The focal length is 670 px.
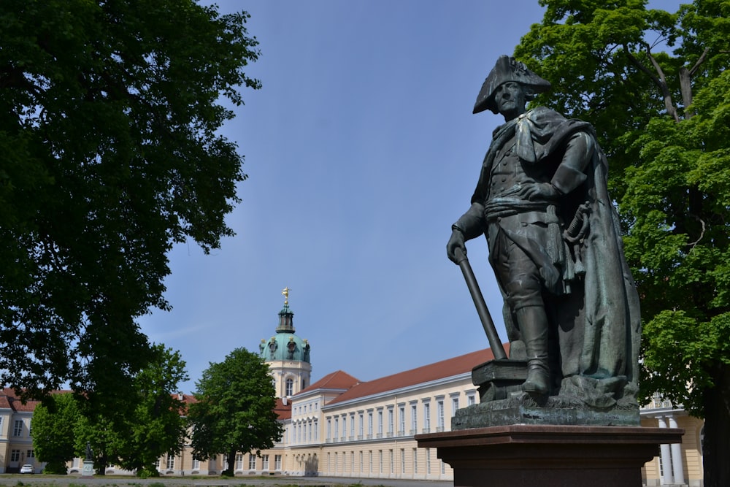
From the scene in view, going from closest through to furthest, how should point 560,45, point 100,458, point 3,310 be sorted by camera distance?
point 3,310
point 560,45
point 100,458

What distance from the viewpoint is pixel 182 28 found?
42.3ft

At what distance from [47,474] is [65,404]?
6545mm

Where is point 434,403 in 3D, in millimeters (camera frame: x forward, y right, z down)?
(52781, 5464, 12529)

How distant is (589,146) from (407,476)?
180 feet

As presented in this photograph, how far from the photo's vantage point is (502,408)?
3.61 meters

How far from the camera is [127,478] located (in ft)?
143

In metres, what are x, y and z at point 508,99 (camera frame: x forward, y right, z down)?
(4.62, 0.98, -0.99)

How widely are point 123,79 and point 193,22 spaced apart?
6.26 ft

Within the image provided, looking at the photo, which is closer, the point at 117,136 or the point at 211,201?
the point at 117,136

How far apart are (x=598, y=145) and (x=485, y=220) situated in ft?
2.80

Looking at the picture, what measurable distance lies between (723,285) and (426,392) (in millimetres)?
42437

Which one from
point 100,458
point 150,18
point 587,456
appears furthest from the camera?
point 100,458

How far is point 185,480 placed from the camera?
3997cm

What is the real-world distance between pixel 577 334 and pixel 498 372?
1.84 feet

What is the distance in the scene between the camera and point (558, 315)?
4.14 m

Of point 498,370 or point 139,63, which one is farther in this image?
point 139,63

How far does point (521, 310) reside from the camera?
13.1 feet

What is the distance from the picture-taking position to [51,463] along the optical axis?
63000 millimetres

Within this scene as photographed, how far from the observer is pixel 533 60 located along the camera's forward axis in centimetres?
1725

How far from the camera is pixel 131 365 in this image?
1223 centimetres

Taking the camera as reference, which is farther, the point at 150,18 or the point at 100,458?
the point at 100,458

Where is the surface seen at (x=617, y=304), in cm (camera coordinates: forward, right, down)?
(392, 147, 35)
